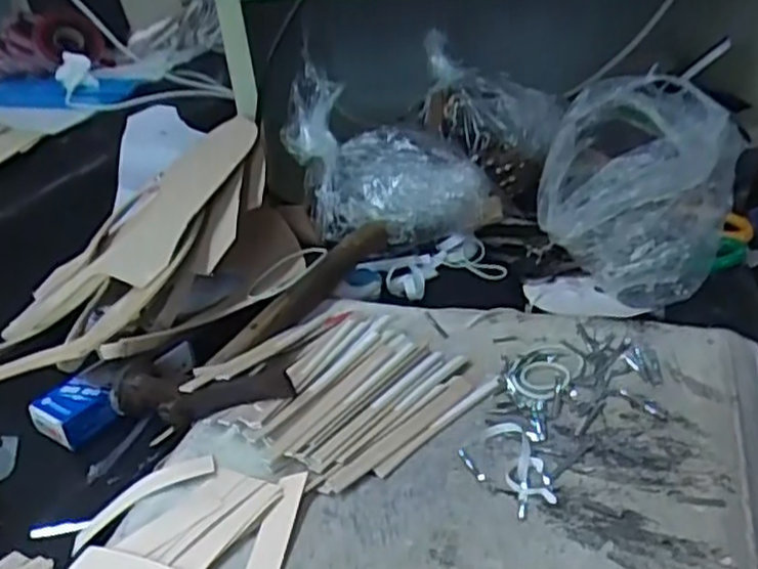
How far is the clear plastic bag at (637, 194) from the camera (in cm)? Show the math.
Edge pixels: (640, 75), (641, 310)
Actual size ≈ 16.9 cm
Size in pixels = √((641 - 640)² + (310 - 75)²) = 235 px
Focal length ≈ 750 px
Depth = focal length · actual size / size in pixels = 750 · 16.9 / 235 = 53.9 cm
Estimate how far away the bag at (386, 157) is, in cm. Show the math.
Edge pixels: (291, 85), (501, 216)
Actual size ≈ 20.6 cm
Size in pixels = √((501 - 291)² + (216 - 85)²) = 248 px
Depth = focal length · actual size / size in pixels = 750 · 20.6 / 248 = 62.3 cm
